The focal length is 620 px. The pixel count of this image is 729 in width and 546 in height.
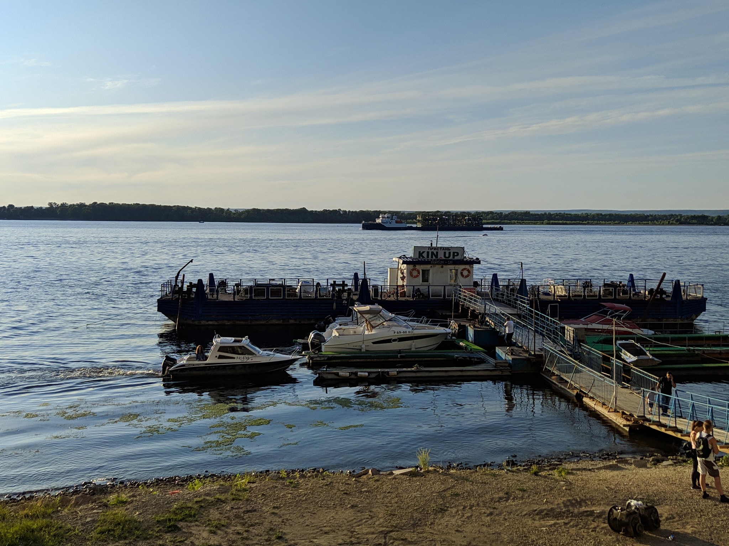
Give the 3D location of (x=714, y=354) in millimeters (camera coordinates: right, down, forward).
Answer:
(18643, 4350, 33000)

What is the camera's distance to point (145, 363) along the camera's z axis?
1355 inches

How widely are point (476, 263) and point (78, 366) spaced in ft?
84.7

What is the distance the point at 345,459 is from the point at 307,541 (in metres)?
7.23

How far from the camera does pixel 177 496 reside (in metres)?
14.9

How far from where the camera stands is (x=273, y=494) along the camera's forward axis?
1488 cm

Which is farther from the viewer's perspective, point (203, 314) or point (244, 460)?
point (203, 314)

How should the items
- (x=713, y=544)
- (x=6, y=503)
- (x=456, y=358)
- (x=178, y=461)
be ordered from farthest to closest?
(x=456, y=358) > (x=178, y=461) > (x=6, y=503) > (x=713, y=544)

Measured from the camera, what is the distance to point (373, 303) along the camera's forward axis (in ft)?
141

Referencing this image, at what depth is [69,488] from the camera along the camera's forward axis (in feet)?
57.1

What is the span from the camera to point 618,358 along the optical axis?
31.4m

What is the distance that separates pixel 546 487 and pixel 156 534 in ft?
29.6

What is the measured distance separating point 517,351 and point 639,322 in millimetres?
14700

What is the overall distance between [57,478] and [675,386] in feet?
72.3

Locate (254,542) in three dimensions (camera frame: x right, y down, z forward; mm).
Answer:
(-2154, 5272, 12117)

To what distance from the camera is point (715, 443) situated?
13664 millimetres

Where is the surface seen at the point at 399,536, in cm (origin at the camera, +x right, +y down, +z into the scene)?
(71, 525, 1234)

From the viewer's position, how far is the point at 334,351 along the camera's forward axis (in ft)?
110

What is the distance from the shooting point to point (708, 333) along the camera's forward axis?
129 feet

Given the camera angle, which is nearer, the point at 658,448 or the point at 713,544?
the point at 713,544

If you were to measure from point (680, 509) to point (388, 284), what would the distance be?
1404 inches

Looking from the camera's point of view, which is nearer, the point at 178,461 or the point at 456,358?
the point at 178,461

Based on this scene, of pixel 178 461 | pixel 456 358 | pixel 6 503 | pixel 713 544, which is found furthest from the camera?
pixel 456 358
